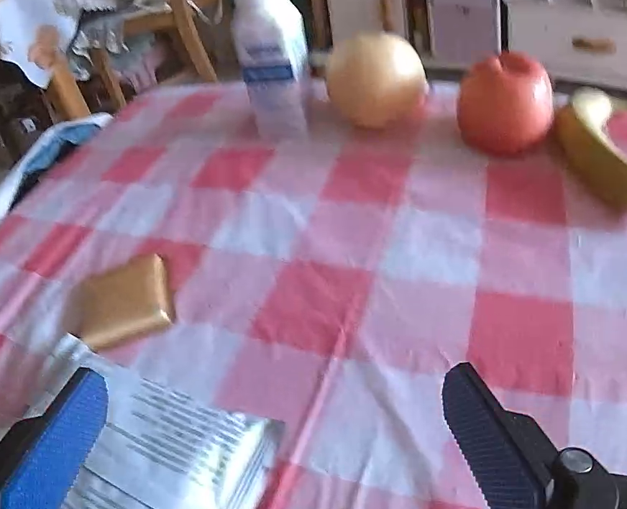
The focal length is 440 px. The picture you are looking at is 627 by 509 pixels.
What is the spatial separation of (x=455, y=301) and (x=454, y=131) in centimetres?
16.8

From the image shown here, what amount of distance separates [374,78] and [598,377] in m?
0.248

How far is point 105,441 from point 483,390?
0.534ft

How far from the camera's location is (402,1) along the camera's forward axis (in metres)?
1.147

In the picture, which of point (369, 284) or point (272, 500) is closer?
point (272, 500)

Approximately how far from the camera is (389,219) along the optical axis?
0.274 meters

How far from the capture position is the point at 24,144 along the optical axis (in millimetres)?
1633

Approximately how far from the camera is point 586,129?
0.258 metres

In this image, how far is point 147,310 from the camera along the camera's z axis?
0.240m

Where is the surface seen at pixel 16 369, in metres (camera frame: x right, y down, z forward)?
(-0.188, 0.075, 0.231)

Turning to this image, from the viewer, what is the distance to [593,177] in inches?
10.06

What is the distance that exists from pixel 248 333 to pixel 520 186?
201 millimetres

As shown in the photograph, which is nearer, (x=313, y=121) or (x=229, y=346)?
(x=229, y=346)

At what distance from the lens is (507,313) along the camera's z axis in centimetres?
21.1

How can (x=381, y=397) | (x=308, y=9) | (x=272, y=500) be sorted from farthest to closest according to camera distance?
1. (x=308, y=9)
2. (x=381, y=397)
3. (x=272, y=500)

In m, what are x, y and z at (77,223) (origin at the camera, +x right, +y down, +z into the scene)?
(-0.197, -0.026, 0.333)

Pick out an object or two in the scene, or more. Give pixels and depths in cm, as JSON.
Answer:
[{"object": "flat grey mailer bag", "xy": [168, 494], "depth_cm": 15.5}, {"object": "banana", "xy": [607, 159], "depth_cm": 24.2}, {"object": "small gold packet", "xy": [126, 301], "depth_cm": 24.7}, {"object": "low white cabinet", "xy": [564, 26], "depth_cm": 100.3}, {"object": "yellow round fruit", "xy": [374, 80], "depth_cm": 30.9}, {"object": "white bottle", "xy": [272, 52], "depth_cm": 31.1}]

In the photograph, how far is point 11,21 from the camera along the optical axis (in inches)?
37.75
